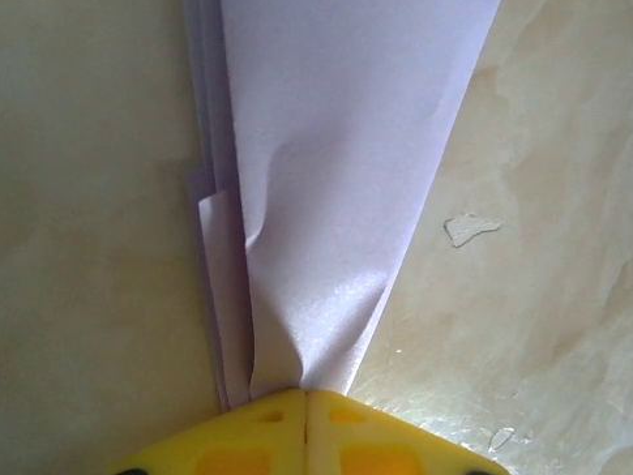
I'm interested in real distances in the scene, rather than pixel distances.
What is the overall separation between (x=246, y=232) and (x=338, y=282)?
0.020 m

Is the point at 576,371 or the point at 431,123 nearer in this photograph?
the point at 431,123

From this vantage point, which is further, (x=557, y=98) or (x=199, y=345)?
(x=557, y=98)

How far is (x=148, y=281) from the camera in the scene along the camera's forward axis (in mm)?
69

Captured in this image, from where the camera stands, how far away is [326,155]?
7.4cm

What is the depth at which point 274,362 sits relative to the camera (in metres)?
0.082

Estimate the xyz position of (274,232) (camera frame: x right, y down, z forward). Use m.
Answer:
(-0.006, -0.001, 0.073)

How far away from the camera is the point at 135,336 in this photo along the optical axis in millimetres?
71

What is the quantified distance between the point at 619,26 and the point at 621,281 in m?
0.075

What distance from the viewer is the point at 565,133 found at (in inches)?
4.35

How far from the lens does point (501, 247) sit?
0.112 m

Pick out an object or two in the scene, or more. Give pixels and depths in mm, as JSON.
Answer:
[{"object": "counter", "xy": [22, 172], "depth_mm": 56}, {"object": "paper plane", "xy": [336, 133], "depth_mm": 73}]

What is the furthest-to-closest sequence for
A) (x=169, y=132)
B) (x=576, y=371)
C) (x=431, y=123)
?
1. (x=576, y=371)
2. (x=431, y=123)
3. (x=169, y=132)

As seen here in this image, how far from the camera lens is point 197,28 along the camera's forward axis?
6.1 centimetres

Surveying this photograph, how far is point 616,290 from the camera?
0.495 feet

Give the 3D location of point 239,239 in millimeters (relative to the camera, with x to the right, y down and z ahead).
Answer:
(-11, 0, 72)

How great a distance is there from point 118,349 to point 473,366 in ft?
0.275

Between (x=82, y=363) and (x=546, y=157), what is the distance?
0.316ft
